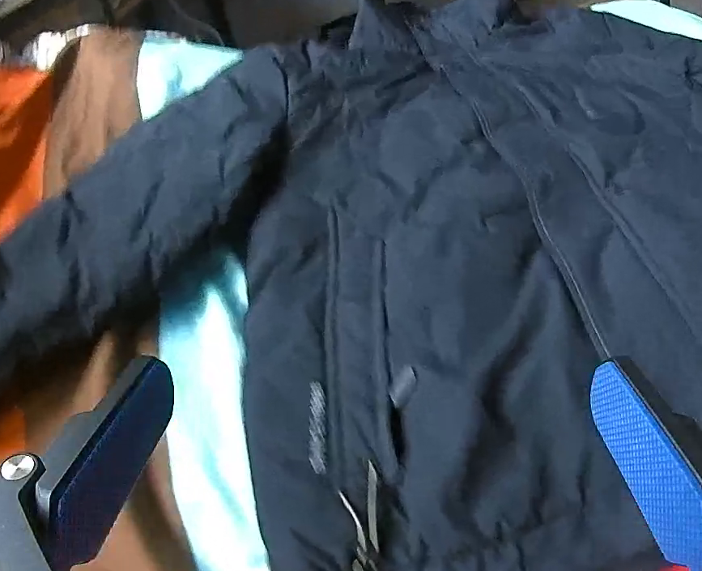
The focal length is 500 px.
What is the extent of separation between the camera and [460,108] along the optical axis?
42.5 cm

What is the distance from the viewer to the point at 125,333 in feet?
1.264

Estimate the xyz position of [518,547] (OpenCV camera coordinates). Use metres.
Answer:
(0.075, 0.125, 0.200)

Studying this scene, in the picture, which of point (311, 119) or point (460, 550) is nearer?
point (460, 550)

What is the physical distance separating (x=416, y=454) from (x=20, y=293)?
0.354 m

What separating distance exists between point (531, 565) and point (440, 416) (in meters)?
0.094

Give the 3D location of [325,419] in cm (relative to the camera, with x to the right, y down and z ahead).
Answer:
(-1.5, 7.9, 28.4)

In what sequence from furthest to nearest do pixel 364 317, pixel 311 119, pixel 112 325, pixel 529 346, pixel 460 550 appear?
pixel 311 119 → pixel 112 325 → pixel 364 317 → pixel 529 346 → pixel 460 550

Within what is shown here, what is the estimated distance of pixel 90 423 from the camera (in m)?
0.083

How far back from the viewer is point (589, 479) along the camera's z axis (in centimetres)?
21.1

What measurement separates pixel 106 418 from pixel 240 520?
22.7cm

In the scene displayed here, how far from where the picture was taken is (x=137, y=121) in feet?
1.651

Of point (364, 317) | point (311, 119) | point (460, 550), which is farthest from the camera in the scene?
point (311, 119)

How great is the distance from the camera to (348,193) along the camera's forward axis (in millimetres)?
402

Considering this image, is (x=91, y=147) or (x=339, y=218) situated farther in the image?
(x=91, y=147)

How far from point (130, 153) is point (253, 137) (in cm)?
13.0

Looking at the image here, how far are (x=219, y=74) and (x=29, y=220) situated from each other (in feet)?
0.876

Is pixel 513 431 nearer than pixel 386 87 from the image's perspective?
Yes

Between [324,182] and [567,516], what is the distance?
0.323 m

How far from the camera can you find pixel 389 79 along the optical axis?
49.8 cm

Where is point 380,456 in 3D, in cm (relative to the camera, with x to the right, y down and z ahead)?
(1.5, 9.2, 25.5)

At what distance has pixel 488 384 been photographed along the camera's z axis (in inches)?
10.09

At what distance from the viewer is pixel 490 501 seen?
0.719 ft
